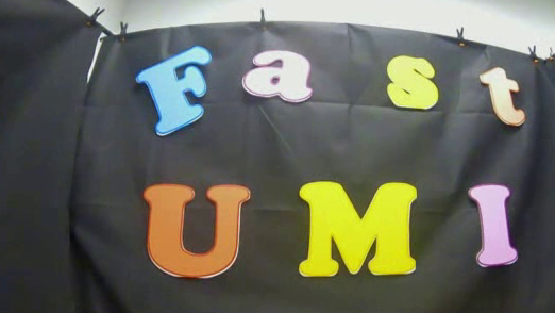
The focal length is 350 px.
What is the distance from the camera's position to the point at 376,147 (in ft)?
3.293

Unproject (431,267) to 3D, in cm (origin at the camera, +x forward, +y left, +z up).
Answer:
(85.5, -44.5, -34.8)

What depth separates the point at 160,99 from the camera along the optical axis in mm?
1100

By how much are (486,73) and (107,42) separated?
1470mm

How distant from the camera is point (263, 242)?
91.0 centimetres

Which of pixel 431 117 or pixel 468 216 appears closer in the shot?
pixel 468 216

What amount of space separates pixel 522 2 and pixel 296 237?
1.834m

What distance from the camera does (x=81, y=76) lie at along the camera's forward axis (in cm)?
103.3

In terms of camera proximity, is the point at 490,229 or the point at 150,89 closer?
the point at 490,229

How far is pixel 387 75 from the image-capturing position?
1.100 metres

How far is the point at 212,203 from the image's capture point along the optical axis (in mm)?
954

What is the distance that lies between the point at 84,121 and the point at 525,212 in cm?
151.1

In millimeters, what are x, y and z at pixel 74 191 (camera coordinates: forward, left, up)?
(922, 631, -91)

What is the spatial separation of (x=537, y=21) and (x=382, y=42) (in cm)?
100.4

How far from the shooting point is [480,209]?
0.902 metres

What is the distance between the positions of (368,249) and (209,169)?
531mm

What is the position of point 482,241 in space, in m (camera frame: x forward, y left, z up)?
(0.866, -0.623, -0.264)

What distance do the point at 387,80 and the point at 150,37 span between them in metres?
0.907

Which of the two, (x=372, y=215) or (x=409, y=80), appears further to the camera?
(x=409, y=80)

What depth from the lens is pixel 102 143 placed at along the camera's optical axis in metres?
1.000

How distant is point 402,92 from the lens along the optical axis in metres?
1.077
